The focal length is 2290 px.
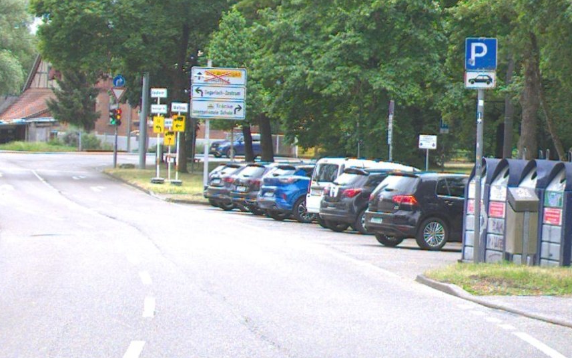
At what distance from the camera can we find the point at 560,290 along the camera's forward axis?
2627cm

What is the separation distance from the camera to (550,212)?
97.9 ft

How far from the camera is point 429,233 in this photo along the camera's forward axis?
41680 mm

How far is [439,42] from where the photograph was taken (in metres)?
70.7

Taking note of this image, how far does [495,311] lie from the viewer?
23604 mm

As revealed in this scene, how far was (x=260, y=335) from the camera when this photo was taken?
20216 mm

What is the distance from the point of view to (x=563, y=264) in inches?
1249

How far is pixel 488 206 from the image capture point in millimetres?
34853

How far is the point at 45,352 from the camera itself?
18.4 m
